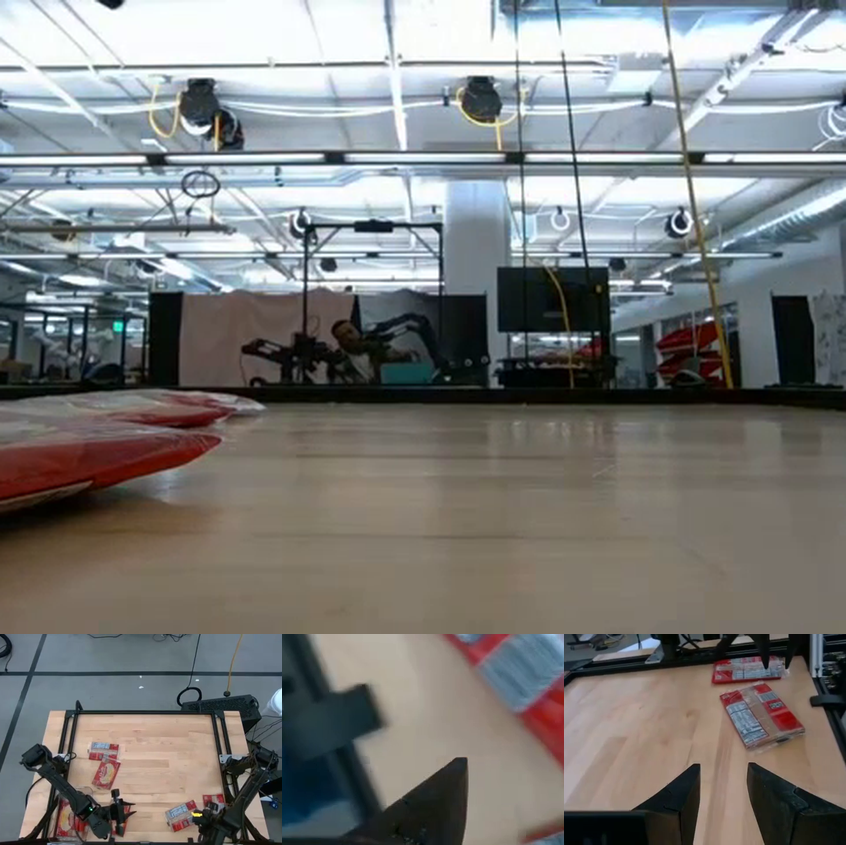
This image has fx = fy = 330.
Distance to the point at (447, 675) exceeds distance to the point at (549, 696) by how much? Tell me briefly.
2.5 cm, approximately.

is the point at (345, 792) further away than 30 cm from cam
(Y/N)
N.

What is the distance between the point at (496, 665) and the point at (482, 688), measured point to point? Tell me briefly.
About 2.1 cm.

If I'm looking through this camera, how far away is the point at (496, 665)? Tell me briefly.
About 13.9 cm.

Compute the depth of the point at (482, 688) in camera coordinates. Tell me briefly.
About 15.8 cm.

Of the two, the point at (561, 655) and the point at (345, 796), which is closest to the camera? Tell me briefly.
Looks like the point at (561, 655).

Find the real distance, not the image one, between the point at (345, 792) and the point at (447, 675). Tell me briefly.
My estimate is 8.6 cm.

